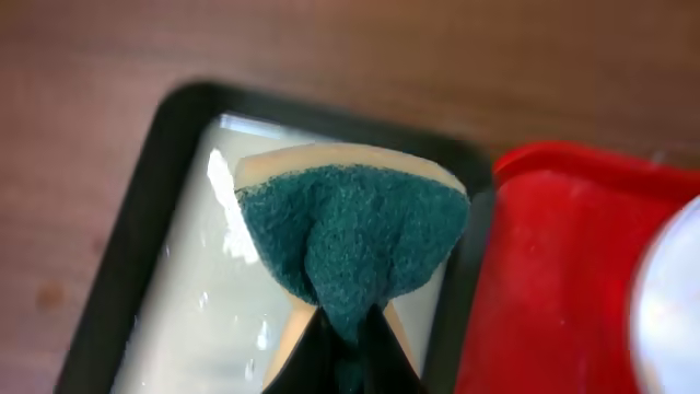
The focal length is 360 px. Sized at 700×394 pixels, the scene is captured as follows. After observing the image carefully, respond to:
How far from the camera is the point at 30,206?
234 mm

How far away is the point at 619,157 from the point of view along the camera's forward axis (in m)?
0.21

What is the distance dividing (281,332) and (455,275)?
0.11 meters

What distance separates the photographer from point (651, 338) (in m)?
0.20

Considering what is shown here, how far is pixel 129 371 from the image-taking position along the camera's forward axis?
0.685 feet

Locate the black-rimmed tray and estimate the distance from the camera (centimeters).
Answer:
(164, 296), 21.6 centimeters

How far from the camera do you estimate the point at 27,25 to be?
0.848 ft

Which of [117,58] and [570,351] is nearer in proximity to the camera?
[570,351]

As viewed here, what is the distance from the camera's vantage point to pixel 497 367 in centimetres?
20.2

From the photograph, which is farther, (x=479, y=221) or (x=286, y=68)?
(x=286, y=68)

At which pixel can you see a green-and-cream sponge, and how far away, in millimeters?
(350,236), 78 millimeters

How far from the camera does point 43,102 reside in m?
0.25

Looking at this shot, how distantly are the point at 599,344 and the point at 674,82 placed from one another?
0.17 metres

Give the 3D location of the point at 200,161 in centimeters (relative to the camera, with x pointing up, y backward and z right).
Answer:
(2.4, -23.0, -9.7)

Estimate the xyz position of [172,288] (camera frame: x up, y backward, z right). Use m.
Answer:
(-0.055, -0.217, -0.110)

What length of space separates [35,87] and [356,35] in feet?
0.75

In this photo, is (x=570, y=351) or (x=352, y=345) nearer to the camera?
(x=352, y=345)

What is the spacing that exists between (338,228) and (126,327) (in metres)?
0.20

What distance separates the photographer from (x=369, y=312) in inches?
3.40
